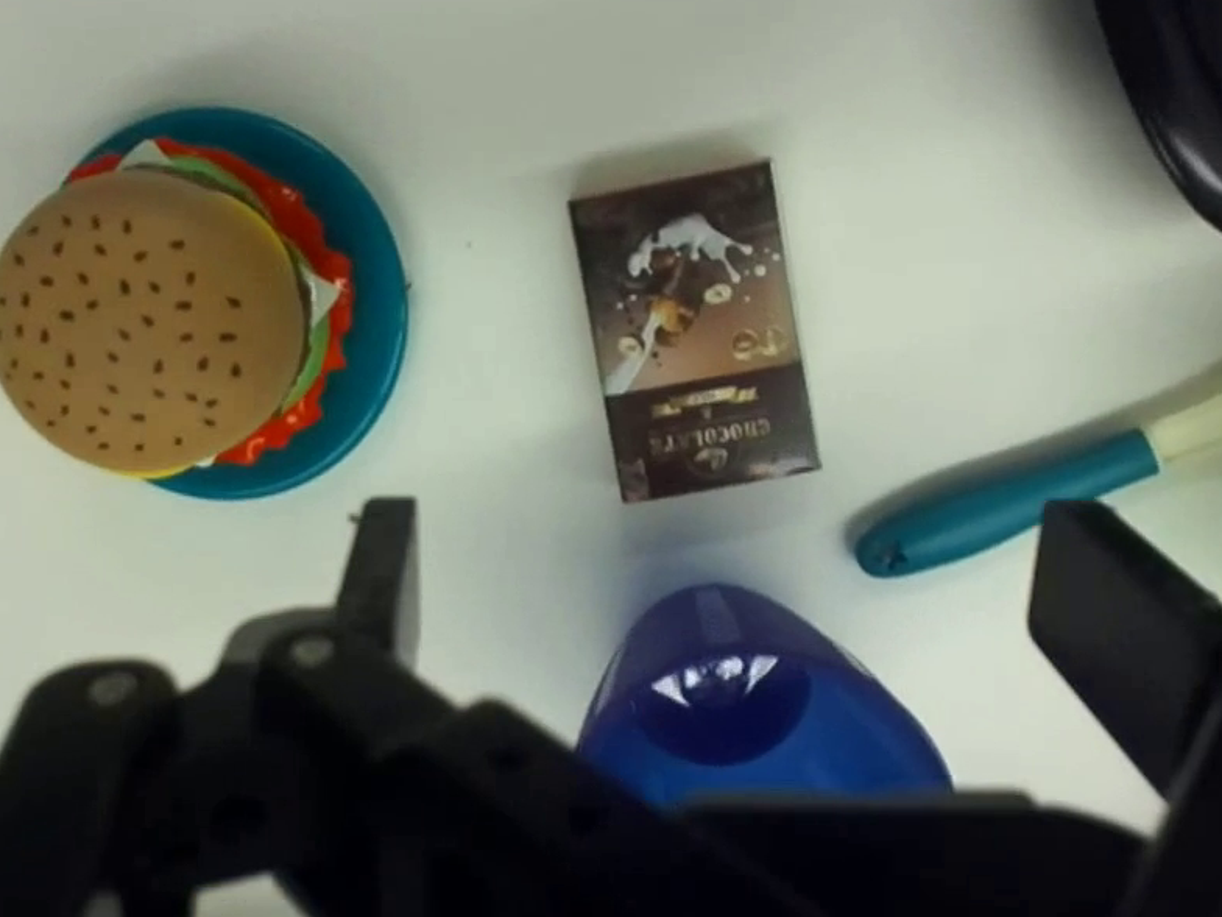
Does the width of the brown chocolate box exceed 100 millimeters? Answer in JSON. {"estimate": false}
I need the actual distance from the brown chocolate box at (x=697, y=336) to the toy burger at (x=144, y=318), not the on-screen one. Answer in millimetres. Answer in JSON. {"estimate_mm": 125}
Let me know the length of the brown chocolate box. Answer in millimetres. Answer in JSON. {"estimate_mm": 74}
How do the teal-handled spoon and the toy burger compare, which is closer to the camera? Answer in JSON. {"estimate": "toy burger"}
